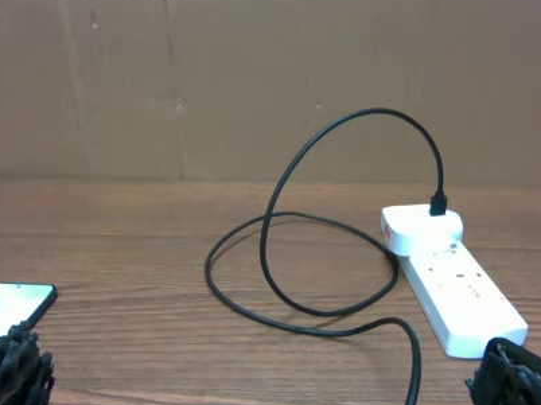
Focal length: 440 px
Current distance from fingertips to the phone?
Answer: 0.377 m
